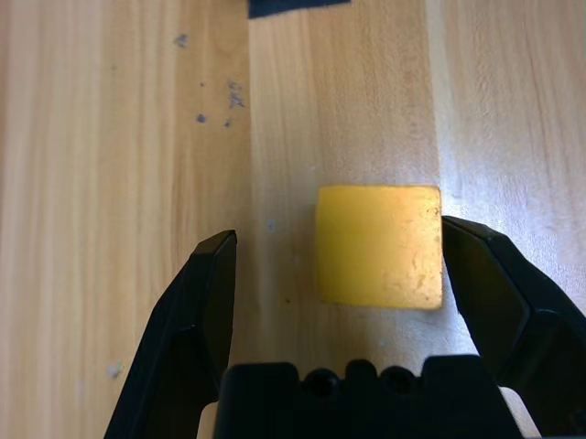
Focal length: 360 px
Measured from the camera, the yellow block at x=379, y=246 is 11.2cm away.
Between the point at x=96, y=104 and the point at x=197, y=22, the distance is 6.5cm.
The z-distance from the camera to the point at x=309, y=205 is 15.7cm.
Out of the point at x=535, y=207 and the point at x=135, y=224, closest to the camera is the point at x=535, y=207.
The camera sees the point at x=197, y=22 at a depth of 17.5cm.
